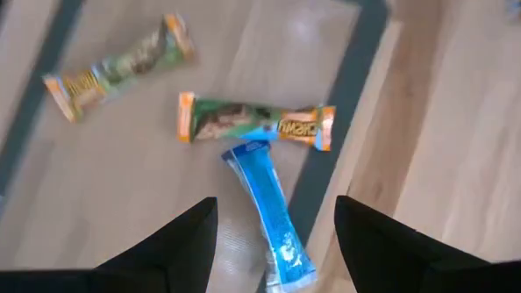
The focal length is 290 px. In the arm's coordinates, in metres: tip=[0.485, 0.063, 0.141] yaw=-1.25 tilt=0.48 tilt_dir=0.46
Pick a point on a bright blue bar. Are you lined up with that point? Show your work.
Bright blue bar: at (271, 216)
Where the gripper would land: (274, 199)
Offset right in the picture ≈ -0.002 m
Offset up in the picture ≈ -0.013 m
Picture right, in the arm's axes = (cos(yaw), sin(yaw)) = (cos(-1.25), sin(-1.25)) = (0.315, -0.949)
Picture up, in the arm's axes = (-sin(yaw), cos(yaw)) = (0.949, 0.315)
Move = offset right × picture right + offset up × picture up = -0.002 × (0.315, -0.949) + (-0.013) × (0.949, 0.315) = (-0.013, -0.002) m
New position = tip + move = (0.485, 0.063) + (-0.013, -0.002) = (0.472, 0.061) m
Length of the move = √((-0.013)² + (-0.002)²) = 0.013 m
Lined up (within 0.02 m)? 0.013 < 0.02, so yes
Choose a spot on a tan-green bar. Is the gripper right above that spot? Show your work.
Tan-green bar: at (254, 122)
Where the gripper would land: (274, 199)
Offset right in the picture ≈ -0.016 m
Offset up in the picture ≈ 0.063 m
Picture right, in the arm's axes = (cos(yaw), sin(yaw)) = (cos(-1.25), sin(-1.25)) = (0.315, -0.949)
Picture up, in the arm's axes = (-sin(yaw), cos(yaw)) = (0.949, 0.315)
Move = offset right × picture right + offset up × picture up = -0.016 × (0.315, -0.949) + 0.063 × (0.949, 0.315) = (0.055, 0.035) m
New position = tip + move = (0.485, 0.063) + (0.055, 0.035) = (0.540, 0.098) m
Length of the move = √(0.055² + 0.035²) = 0.065 m
Lined up (within 0.02 m)? 0.065 ≥ 0.02, so no
